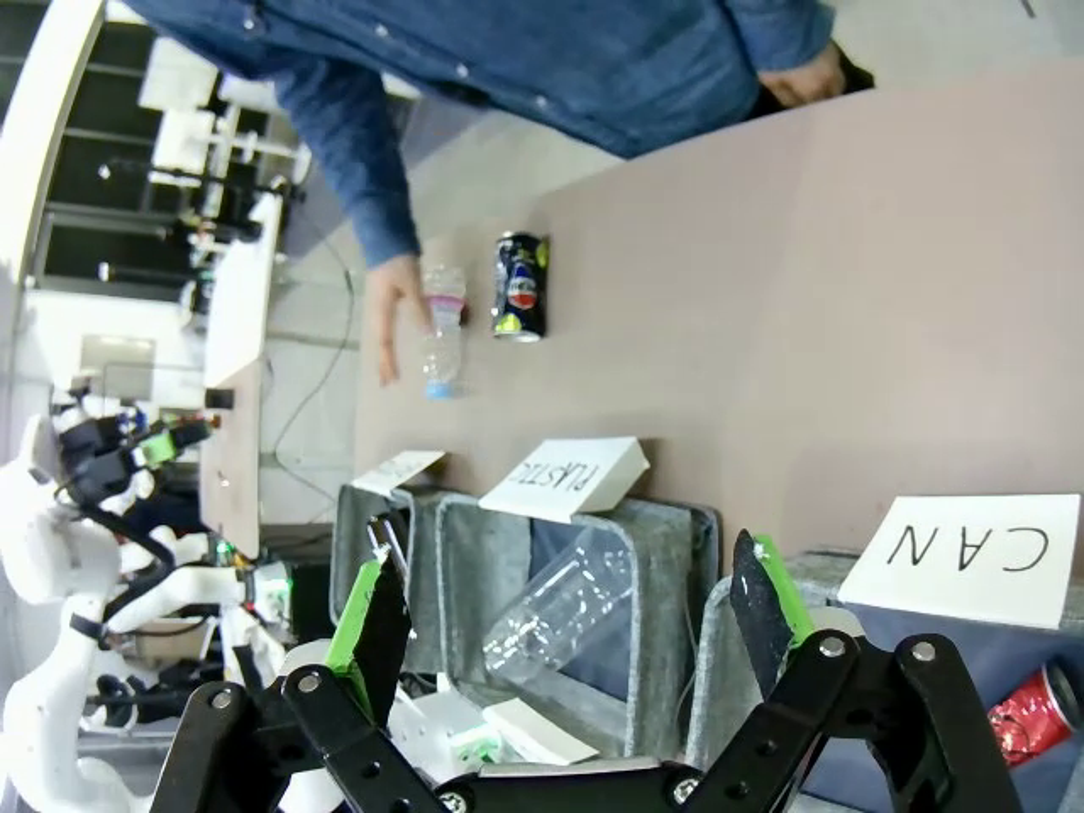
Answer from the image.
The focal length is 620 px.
Query: From the camera's spot, on which side of the red can near (1037, 718) should I tell someone to look for the black can near (520, 263), left or right?
Result: left
Query: If the red can near (1037, 718) and the black can near (520, 263) swapped places, would the red can near (1037, 718) end up closer to the camera than it is now?
Result: no
Query: If a cursor that belongs on the black can near (520, 263) sat on the red can near (1037, 718) instead, which way would it be off, right or left?
Result: right
